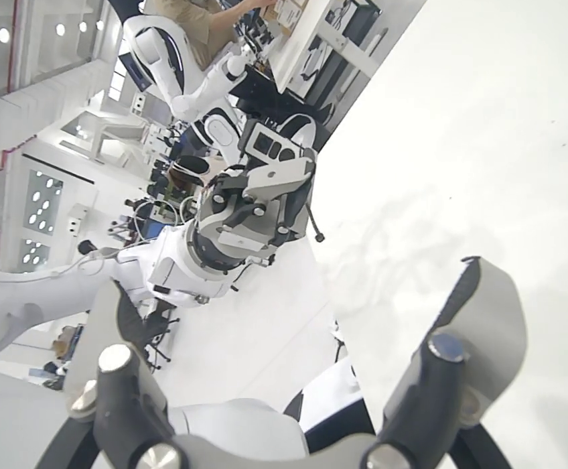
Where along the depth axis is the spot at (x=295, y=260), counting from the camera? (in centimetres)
194.8 cm
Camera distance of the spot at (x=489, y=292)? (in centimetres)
8.2 cm
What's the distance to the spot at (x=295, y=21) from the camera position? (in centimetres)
154.8 cm
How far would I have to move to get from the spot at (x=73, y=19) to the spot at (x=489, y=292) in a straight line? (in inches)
266.3 in
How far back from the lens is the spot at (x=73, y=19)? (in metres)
4.977 m
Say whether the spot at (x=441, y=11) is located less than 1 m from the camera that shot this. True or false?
true
